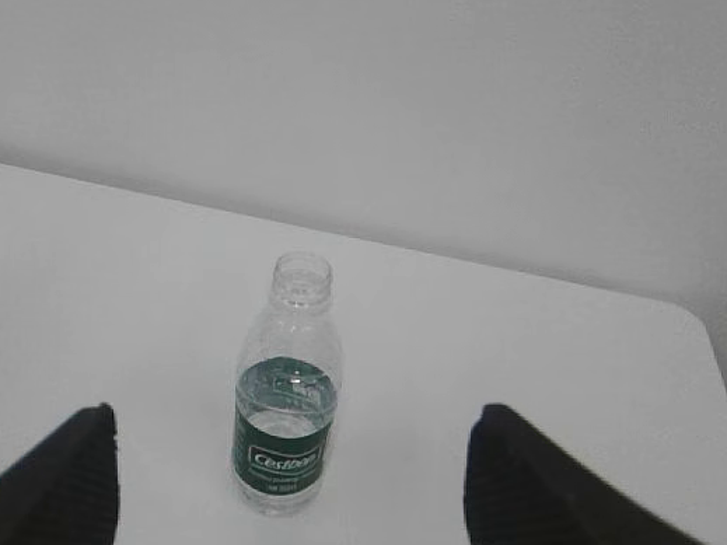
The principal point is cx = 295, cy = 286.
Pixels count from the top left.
**From the gripper camera's point of view, where exactly is the bottle? Please answer with x, y, z in cm using the axes x forward, y right, z up.**
35.8, -0.3, -3.7

**What is the position of the green label in cm, measured from the camera along the axes x forward, y right, z up?**
39.3, -1.2, -10.2

